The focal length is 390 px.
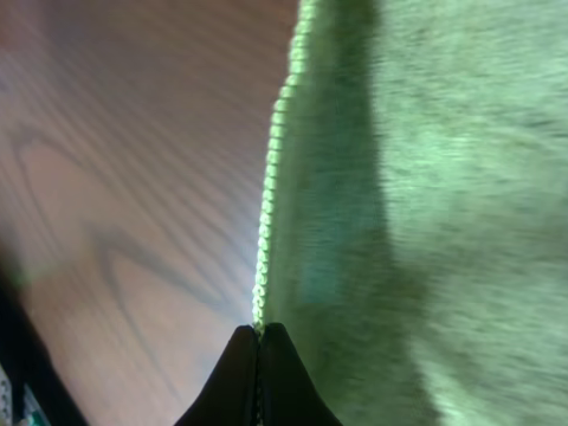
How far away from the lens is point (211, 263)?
0.15 m

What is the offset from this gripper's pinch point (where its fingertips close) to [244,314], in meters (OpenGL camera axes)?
(-0.008, -0.003, -0.048)

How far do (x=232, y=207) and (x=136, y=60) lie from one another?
7.3 cm

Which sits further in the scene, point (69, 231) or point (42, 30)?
point (69, 231)

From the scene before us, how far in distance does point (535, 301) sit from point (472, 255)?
1.4cm

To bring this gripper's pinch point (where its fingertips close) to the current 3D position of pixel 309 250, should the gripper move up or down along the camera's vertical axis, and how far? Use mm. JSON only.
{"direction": "up", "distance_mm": 24}

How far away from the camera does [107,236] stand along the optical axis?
0.19 m

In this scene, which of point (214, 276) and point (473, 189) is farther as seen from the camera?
point (214, 276)

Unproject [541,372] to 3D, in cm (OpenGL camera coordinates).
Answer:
(5.4, -3.3, -8.4)

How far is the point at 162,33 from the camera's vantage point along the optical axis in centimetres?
13.6

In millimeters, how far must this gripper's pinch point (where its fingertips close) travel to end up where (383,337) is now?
34

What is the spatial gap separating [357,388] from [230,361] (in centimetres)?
5.4

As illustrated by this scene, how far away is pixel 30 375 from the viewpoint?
0.29 meters

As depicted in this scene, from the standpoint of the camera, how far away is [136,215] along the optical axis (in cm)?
17.2

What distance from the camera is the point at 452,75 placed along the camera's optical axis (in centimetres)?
8.2

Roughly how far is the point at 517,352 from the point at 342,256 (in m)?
0.04

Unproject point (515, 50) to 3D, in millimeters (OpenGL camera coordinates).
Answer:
(44, 31, -75)

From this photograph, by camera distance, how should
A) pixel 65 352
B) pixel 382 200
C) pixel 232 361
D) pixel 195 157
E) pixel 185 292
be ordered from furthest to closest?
pixel 65 352
pixel 185 292
pixel 195 157
pixel 382 200
pixel 232 361

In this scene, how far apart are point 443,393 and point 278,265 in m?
0.05

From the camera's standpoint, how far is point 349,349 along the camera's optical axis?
0.11 metres

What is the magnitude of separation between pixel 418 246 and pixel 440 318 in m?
0.02

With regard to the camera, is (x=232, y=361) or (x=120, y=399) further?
(x=120, y=399)

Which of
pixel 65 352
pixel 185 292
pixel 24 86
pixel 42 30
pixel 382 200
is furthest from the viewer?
pixel 65 352

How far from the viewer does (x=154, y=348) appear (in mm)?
188

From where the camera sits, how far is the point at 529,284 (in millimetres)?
82

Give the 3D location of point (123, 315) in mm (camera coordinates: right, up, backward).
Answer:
(-86, -55, -200)

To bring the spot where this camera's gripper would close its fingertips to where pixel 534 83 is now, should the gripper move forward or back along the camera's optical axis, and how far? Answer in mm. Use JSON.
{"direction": "back", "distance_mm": 20}
